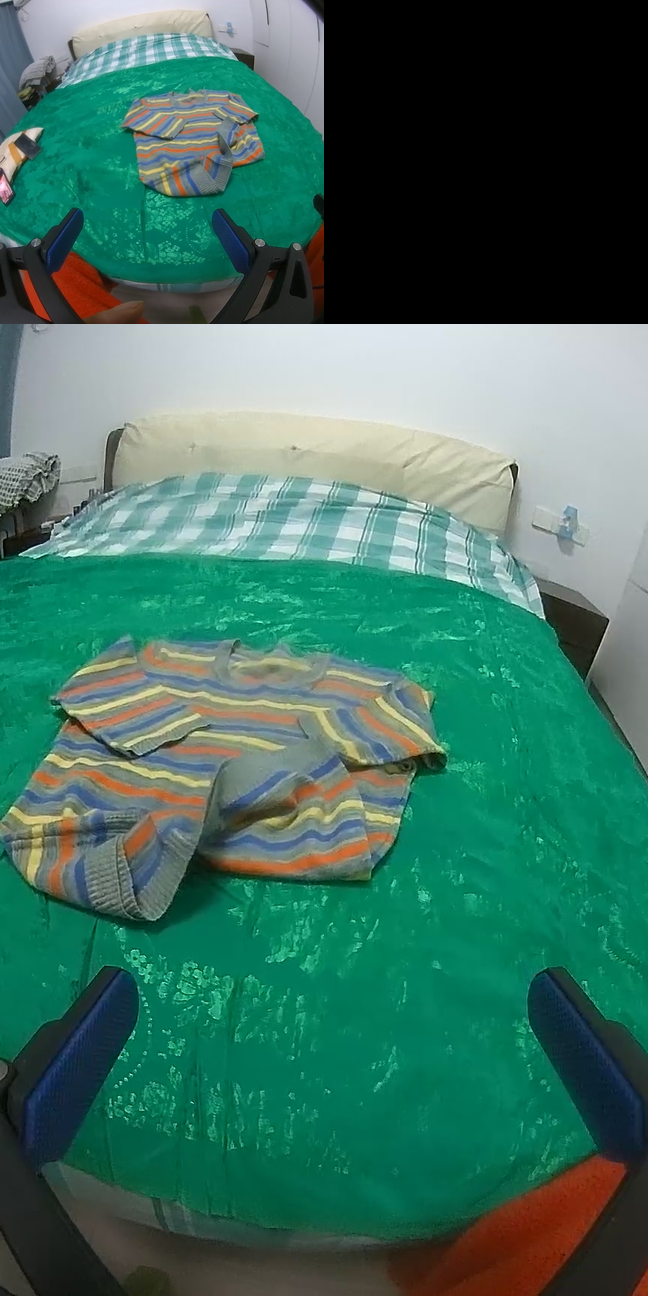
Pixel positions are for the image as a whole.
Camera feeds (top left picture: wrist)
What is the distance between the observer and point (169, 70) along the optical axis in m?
0.797

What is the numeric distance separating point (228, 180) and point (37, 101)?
2.384m

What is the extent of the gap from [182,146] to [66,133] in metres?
0.447

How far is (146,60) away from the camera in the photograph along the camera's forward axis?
1.063 metres

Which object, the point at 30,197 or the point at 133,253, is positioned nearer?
the point at 133,253

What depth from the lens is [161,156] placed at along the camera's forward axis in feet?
1.187

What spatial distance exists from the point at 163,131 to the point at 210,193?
0.709ft

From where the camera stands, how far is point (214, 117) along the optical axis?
45.4 centimetres

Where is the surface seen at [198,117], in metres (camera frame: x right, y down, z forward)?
(0.116, -0.137, 0.461)

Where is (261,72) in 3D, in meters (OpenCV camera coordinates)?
(1.323, -1.144, 1.430)

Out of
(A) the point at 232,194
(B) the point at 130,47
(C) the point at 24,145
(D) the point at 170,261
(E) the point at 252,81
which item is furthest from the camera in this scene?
(B) the point at 130,47

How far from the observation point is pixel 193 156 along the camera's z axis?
345mm

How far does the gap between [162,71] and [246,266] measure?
0.959 m

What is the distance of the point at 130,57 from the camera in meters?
1.150

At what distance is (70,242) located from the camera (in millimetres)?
77

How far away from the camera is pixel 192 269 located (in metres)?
0.217

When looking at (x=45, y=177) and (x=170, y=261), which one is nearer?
(x=170, y=261)
